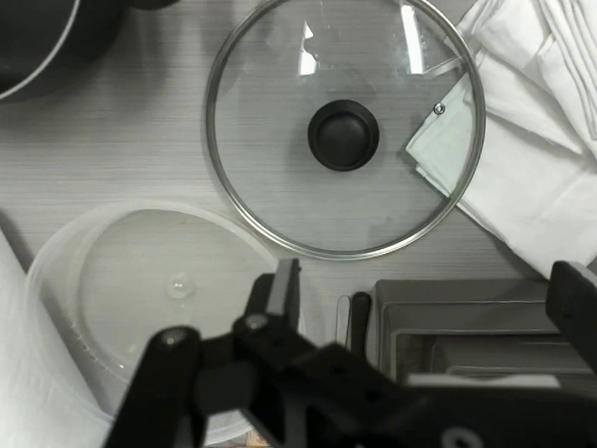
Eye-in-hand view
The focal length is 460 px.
Q: Let me know the depth of the black knob @ (344, 135). Report lengths in metres. Return JSON.
A: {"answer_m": 0.365}
Q: Who is nearer to the camera, pixel (231, 376) or pixel (469, 196)? Return JSON.
A: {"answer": "pixel (231, 376)"}
Q: Compute the depth of pixel (440, 279) in camera coordinates. Report lengths in metres. Return JSON.
A: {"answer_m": 0.459}
Q: Is pixel (285, 280) in front of pixel (333, 97), as seen from the camera? Return JSON.
A: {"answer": true}
